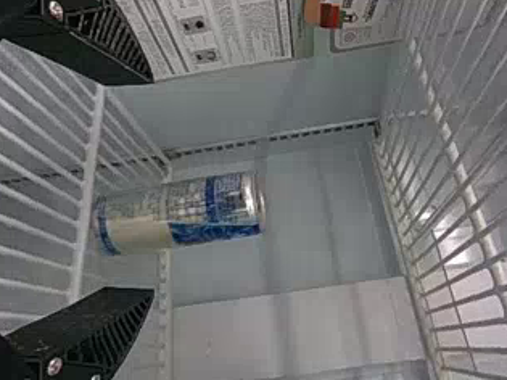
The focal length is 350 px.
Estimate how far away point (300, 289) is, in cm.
40.5
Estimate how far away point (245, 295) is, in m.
0.41
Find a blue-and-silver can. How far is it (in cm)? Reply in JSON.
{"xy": [182, 211], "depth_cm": 26.3}
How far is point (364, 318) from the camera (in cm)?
37.0
